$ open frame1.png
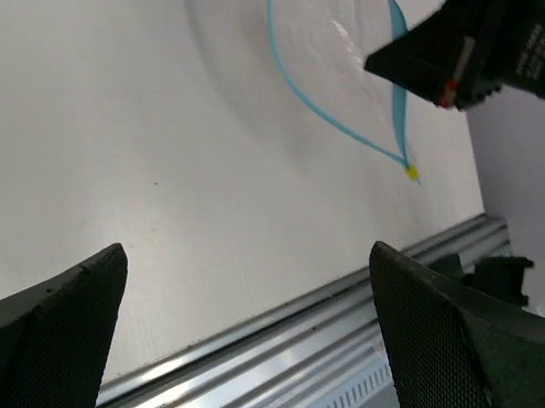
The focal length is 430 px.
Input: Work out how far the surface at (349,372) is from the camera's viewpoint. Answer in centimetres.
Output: 52.3
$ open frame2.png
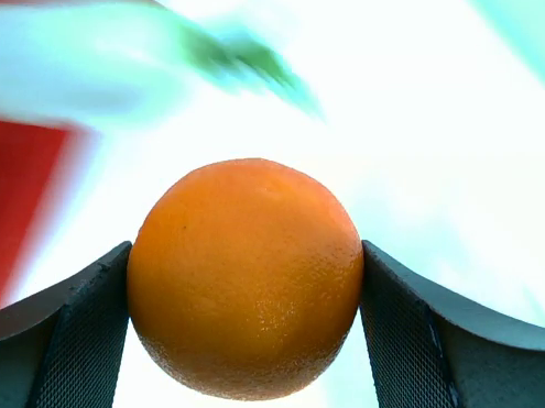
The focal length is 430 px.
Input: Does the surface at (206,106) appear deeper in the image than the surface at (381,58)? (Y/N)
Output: N
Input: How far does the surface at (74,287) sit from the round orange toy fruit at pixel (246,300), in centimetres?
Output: 4.1
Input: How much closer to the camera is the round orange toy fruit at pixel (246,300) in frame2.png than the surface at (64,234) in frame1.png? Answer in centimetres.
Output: 21.7
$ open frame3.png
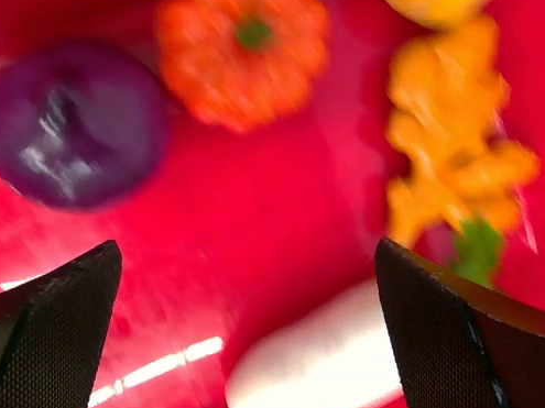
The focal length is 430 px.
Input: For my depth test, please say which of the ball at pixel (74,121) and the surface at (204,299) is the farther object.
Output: surface at (204,299)
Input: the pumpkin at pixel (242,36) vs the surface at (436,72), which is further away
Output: surface at (436,72)
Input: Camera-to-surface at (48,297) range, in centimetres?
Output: 9.7
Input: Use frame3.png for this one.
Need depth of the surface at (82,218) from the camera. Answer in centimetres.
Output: 22.3
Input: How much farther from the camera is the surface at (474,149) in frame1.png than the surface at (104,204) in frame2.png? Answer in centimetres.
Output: 55.2
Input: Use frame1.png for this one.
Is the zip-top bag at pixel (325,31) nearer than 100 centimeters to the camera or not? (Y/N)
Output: Y
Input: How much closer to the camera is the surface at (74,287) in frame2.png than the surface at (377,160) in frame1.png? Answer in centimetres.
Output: 49.4
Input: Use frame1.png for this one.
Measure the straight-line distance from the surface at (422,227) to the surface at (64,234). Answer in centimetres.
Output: 50.8
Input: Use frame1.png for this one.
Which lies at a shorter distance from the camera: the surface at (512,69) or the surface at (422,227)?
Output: surface at (512,69)
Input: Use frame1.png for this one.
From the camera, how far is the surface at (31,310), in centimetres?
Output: 8.6
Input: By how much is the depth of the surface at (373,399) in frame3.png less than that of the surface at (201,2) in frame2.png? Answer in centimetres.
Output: 11.4
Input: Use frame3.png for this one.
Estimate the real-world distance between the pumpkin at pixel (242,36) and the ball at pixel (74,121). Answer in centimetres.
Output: 7.7
